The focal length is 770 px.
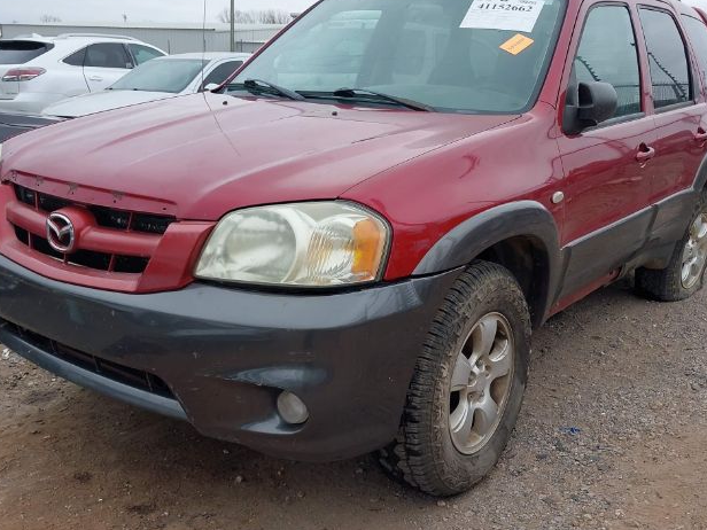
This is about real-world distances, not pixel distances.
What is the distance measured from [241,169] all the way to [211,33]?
25299 millimetres

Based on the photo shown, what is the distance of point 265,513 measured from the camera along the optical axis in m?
2.56

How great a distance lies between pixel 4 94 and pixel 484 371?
9423mm

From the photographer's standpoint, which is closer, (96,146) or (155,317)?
(155,317)

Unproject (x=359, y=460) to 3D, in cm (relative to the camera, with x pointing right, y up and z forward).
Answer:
(2, -74, 289)

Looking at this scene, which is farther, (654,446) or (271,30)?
(271,30)

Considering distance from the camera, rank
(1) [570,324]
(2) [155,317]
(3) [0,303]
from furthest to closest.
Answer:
(1) [570,324] > (3) [0,303] > (2) [155,317]

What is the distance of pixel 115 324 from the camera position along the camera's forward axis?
214 cm

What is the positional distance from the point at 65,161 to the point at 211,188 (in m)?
0.64

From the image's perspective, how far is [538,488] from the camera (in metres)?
2.74

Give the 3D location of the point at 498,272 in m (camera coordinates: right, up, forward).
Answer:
(0.49, -0.03, 2.56)

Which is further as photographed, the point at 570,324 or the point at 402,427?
the point at 570,324

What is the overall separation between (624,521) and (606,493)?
165 millimetres

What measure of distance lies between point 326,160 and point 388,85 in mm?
990

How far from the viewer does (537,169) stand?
108 inches

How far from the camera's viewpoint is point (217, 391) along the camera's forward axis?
2.10 m

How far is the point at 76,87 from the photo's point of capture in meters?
10.5

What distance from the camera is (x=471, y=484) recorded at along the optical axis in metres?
2.64

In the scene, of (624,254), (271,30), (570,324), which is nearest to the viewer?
(624,254)

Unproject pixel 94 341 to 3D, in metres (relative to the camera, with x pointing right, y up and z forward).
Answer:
(-0.74, -0.22, 2.20)

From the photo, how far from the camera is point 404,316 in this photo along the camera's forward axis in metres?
2.13

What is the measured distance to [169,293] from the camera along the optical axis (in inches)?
83.1

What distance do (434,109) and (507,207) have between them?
0.60 meters
